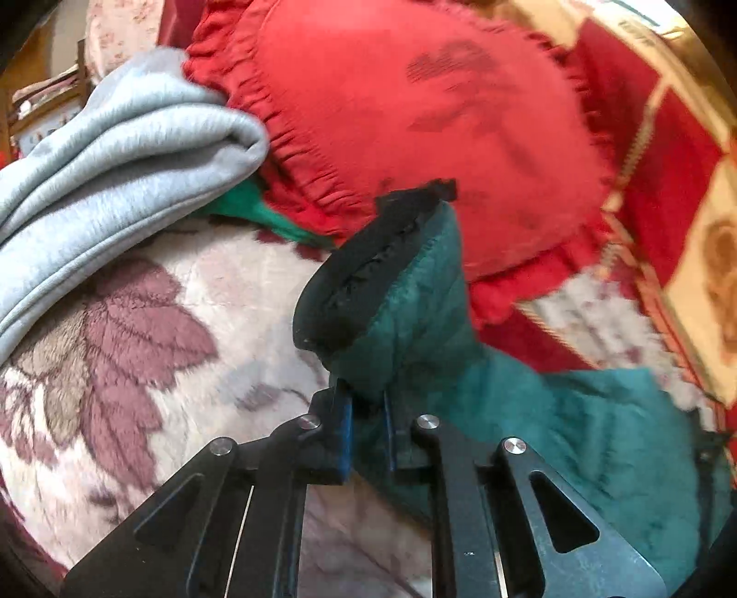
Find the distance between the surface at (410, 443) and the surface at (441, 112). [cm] 18.2 centimetres
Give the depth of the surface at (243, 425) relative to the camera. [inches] 5.3 inches
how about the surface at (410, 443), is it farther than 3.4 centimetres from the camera yes
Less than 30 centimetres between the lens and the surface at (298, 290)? yes
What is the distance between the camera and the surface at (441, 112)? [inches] 5.8 inches
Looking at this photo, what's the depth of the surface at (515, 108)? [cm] 16.0 centimetres
